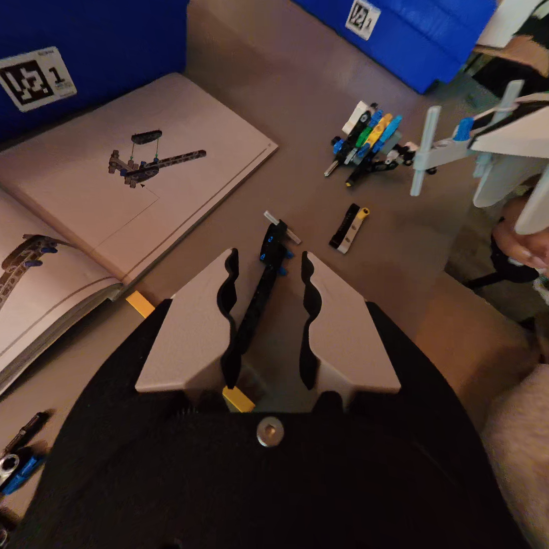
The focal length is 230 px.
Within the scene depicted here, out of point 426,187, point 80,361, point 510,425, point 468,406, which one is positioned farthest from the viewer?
point 426,187

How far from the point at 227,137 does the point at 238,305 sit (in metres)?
0.16

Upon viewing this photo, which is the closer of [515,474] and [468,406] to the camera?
[515,474]

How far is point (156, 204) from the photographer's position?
17.2 centimetres

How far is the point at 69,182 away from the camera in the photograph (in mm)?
161

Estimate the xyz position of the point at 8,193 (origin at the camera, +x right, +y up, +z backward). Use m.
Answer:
(-0.171, 0.052, -0.148)

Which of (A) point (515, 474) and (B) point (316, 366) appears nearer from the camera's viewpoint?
(B) point (316, 366)

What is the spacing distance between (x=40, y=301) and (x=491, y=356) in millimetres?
333

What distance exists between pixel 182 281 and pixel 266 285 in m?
0.06

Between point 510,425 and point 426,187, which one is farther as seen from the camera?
point 426,187

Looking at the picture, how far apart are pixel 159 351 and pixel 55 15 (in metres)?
0.21

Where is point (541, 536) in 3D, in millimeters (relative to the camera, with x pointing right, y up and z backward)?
(144, -141, -124)

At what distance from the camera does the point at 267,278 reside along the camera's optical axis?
16.5cm

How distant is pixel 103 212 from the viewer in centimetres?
15.9

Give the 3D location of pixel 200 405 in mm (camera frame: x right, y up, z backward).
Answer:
(-21, -37, -66)

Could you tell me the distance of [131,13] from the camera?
166 mm

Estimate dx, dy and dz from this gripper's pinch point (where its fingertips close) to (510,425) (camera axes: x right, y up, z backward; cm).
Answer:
(16.6, -12.1, -1.0)

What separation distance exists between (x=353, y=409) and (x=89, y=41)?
10.49 inches

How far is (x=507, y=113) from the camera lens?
0.10m

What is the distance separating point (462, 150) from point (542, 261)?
0.409ft

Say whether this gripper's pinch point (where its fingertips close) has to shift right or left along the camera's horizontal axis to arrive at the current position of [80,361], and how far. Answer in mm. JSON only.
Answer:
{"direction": "left", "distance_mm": 109}

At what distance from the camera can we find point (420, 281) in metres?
0.21

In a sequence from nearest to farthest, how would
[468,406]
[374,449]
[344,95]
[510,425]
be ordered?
[374,449] → [510,425] → [468,406] → [344,95]

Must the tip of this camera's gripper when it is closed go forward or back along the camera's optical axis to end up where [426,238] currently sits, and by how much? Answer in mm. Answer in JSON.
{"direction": "forward", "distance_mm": 86}

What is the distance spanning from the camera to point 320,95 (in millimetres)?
282

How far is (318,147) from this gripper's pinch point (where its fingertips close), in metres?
0.16

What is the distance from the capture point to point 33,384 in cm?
12.1
